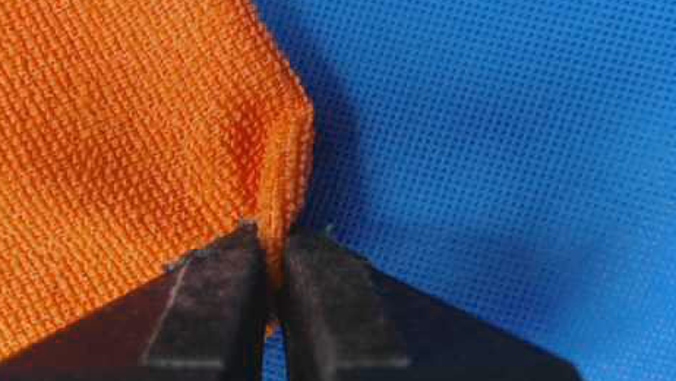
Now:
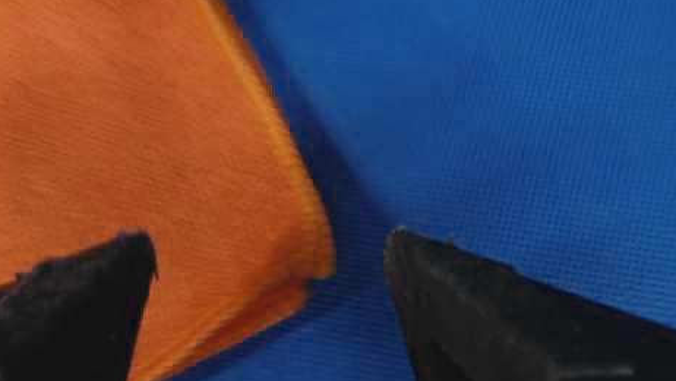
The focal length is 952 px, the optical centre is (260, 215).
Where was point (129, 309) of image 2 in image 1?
on the gripper
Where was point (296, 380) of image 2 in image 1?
out of view
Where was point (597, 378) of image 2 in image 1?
on the gripper
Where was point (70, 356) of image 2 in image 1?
on the gripper
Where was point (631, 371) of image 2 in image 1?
on the gripper
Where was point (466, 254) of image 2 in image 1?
on the gripper
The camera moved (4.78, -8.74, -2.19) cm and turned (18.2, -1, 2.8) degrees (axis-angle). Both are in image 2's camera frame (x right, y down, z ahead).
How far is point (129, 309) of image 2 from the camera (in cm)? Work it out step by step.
Match in image 1: it moves with the camera, so can't triangulate
Depth ≈ 13.7 cm
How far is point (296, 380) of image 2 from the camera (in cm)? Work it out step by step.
Match in image 1: out of view, so can't triangulate
Depth ≈ 20.8 cm
